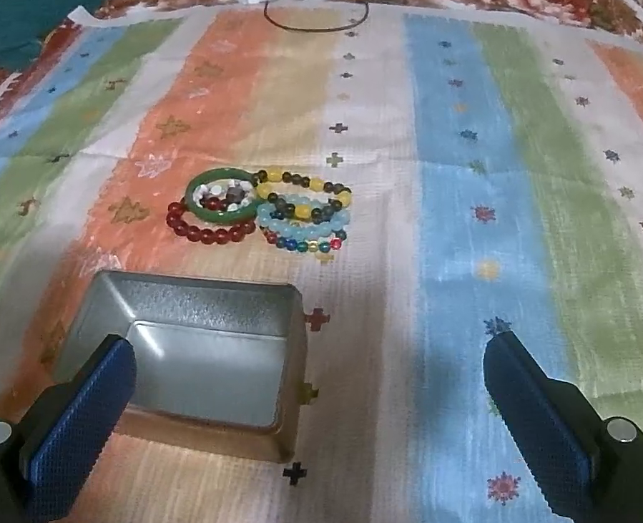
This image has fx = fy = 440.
Which one is deeper in the image, the surface at <3, 75> or the surface at <204, 431>? Answer: the surface at <3, 75>
Which object lies further away from the lens, the surface at <605, 450> or the surface at <168, 263>? Answer: the surface at <168, 263>
How much distance separates the camera from the surface at <458, 161>, in mm? Answer: 413 mm
Along the viewing direction, how far away is the surface at <57, 326>, in mm? Answer: 303 mm
I'd like the distance from the camera to the surface at <574, 62>. [mm] Answer: 558 mm
Can you measure the surface at <57, 326> to the surface at <458, 161>, in mm? Answer: 393 mm
